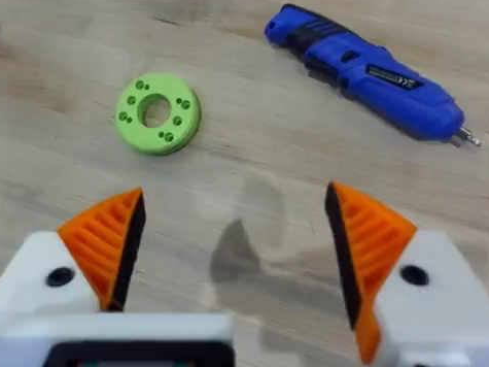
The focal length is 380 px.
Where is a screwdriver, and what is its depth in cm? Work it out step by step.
Position in the image: (365, 70)
Edge pixels: (276, 14), (480, 145)
Size in the image = √((480 - 276)² + (145 - 14)²) = 242 px
True size ≈ 23.6 cm
Distance from the camera = focal length × true size / size in the image = 380 × 23.6 / 242 = 37.1 cm
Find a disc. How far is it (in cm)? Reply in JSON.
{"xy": [158, 111], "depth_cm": 41.7}
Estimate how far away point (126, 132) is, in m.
0.401
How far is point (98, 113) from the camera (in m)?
0.432
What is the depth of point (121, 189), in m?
0.410
